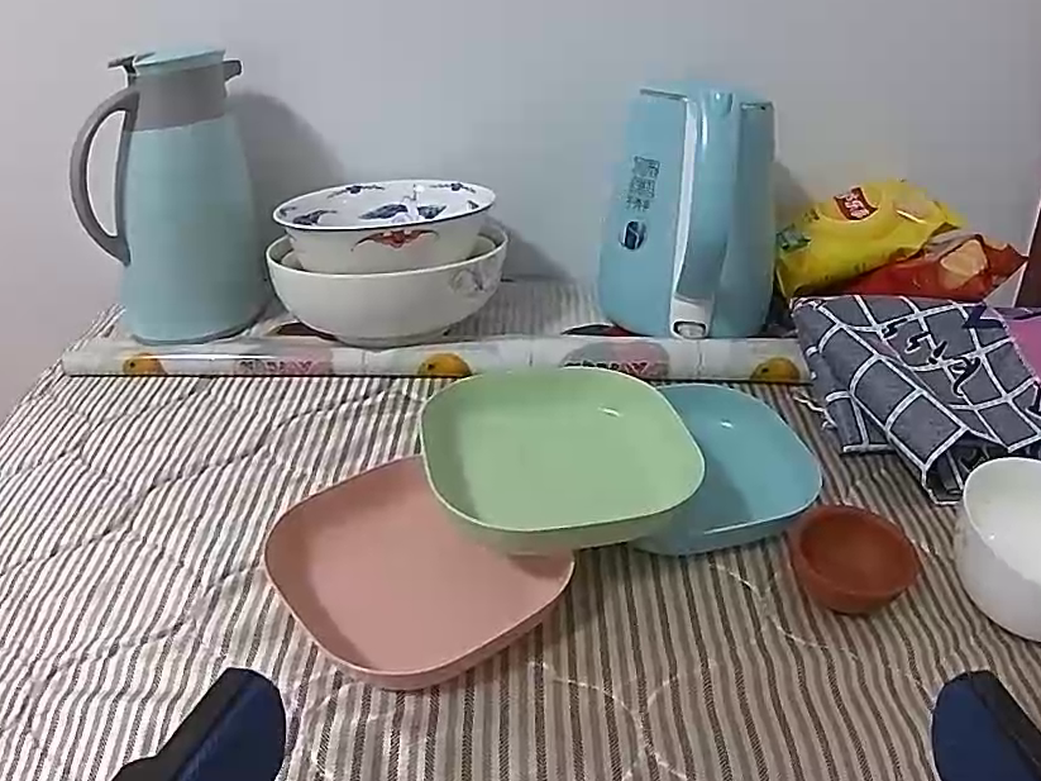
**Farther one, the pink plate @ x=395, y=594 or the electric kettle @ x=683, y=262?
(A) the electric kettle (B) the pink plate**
A

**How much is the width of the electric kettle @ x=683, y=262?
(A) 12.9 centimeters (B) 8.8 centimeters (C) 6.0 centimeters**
A

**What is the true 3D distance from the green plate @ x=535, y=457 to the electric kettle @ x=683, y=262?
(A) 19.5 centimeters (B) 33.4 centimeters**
A

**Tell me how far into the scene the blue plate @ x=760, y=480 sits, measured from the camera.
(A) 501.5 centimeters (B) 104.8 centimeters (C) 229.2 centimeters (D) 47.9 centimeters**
D

